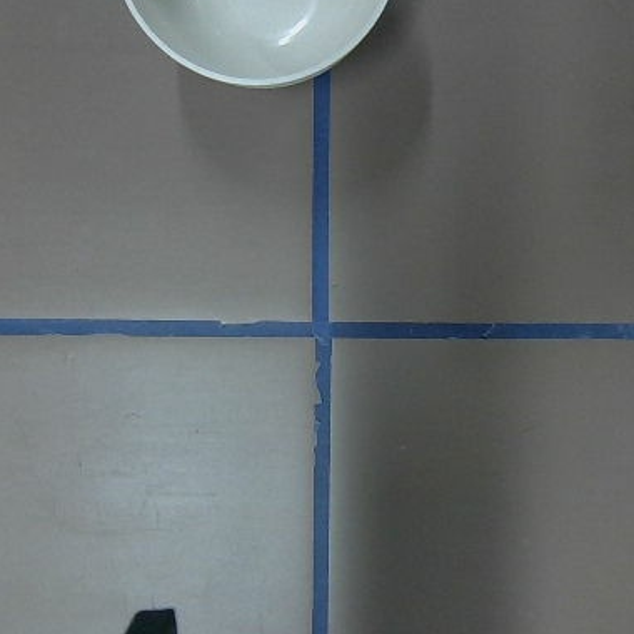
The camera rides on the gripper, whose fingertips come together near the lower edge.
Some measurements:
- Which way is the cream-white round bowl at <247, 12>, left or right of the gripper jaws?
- left
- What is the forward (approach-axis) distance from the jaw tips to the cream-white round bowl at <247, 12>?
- about 13.0 in
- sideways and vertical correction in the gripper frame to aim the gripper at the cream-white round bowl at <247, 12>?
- left 3.0 in, then up 8.7 in
